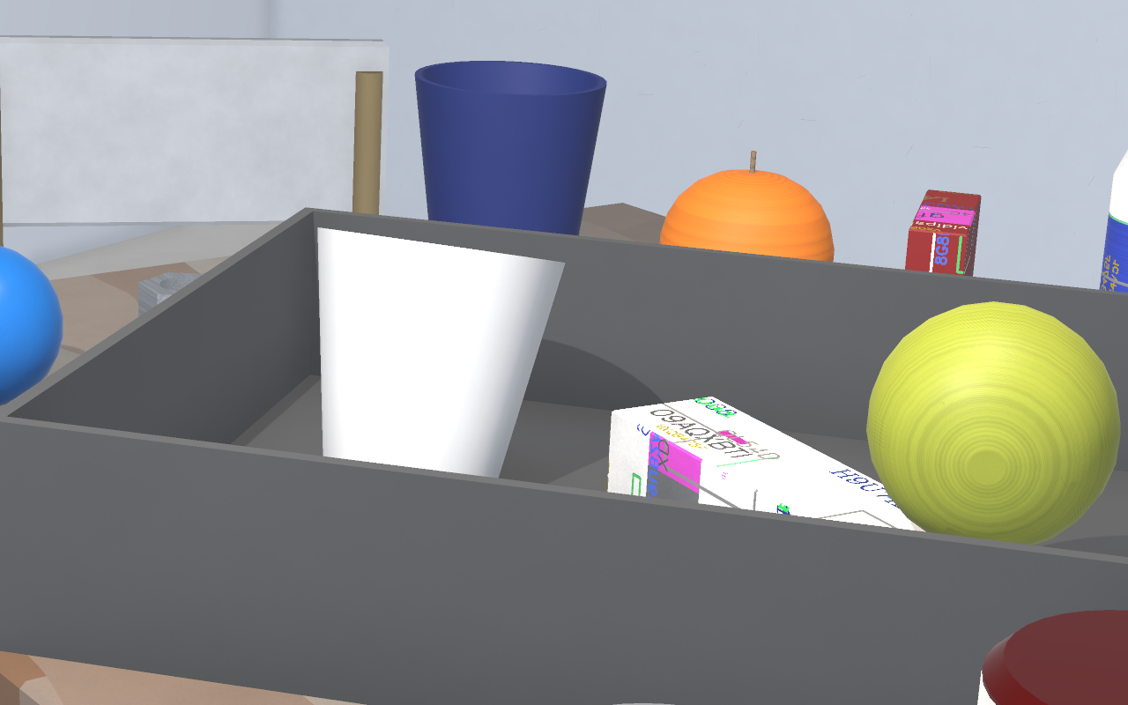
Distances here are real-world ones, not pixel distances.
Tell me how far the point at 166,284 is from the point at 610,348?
0.749 ft

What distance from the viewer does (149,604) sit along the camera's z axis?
70.0cm

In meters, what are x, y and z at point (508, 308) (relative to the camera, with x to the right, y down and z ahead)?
(-0.020, -0.015, 0.819)

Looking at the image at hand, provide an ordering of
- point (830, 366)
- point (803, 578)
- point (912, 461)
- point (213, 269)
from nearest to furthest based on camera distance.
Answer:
point (803, 578) < point (912, 461) < point (213, 269) < point (830, 366)

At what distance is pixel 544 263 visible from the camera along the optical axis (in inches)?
32.54

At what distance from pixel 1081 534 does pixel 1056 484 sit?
0.173 metres

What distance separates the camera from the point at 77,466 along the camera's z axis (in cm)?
69.2

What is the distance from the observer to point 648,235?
127.4 cm

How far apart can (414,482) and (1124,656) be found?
0.248m

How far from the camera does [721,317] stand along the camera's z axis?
37.16 inches

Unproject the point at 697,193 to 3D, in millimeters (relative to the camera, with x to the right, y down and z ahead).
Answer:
(62, -74, 1074)

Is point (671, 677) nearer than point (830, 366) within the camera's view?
Yes

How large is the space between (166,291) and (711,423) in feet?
1.040

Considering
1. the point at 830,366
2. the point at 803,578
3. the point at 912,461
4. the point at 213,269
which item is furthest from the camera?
the point at 830,366

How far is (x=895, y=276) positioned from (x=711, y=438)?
0.147 meters

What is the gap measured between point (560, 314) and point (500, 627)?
11.78 inches

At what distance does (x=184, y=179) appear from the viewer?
2.345 m

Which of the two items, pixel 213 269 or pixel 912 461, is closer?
pixel 912 461

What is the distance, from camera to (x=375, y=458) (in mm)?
822

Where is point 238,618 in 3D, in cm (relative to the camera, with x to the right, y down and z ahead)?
(-9.8, 8.0, 69.4)

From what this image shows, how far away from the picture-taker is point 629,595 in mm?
664

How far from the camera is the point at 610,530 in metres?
0.660
